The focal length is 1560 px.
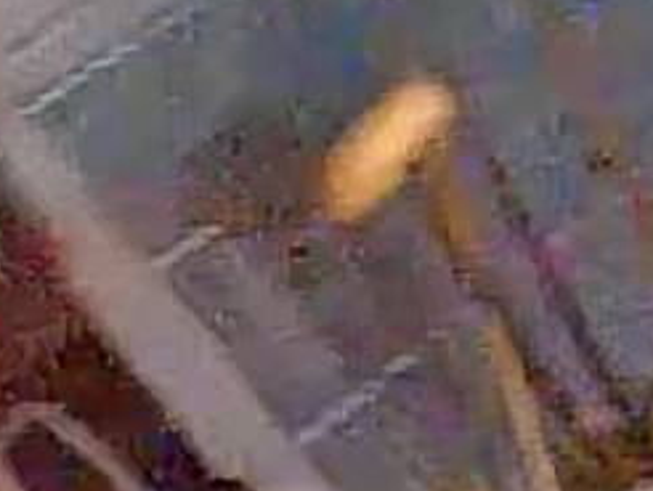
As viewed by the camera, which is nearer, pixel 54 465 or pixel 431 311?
pixel 54 465

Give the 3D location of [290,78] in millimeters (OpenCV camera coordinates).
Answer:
(-21, -98, 923)

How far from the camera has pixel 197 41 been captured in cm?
92.2

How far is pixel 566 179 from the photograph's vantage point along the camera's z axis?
88.8 cm

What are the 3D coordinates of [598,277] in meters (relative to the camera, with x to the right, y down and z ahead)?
(0.150, 0.018, 0.883)

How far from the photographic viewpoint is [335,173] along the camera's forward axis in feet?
3.003

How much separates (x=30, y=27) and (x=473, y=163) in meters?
0.264

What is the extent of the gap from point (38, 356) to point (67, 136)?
14.5cm

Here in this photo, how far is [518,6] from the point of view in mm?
897

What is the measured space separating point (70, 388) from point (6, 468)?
54 mm

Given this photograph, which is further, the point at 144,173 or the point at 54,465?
the point at 144,173

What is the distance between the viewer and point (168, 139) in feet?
3.032

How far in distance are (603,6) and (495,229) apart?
13.7 centimetres

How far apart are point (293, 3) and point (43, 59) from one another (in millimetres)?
150

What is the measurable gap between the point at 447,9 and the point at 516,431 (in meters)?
0.243

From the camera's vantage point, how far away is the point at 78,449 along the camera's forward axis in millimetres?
816

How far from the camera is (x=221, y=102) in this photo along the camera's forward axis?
0.924 metres

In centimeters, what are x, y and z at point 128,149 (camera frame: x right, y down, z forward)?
(-11.7, -5.7, 91.8)

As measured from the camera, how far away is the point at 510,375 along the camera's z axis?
34.43 inches

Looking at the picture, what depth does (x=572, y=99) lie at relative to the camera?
88.8 centimetres
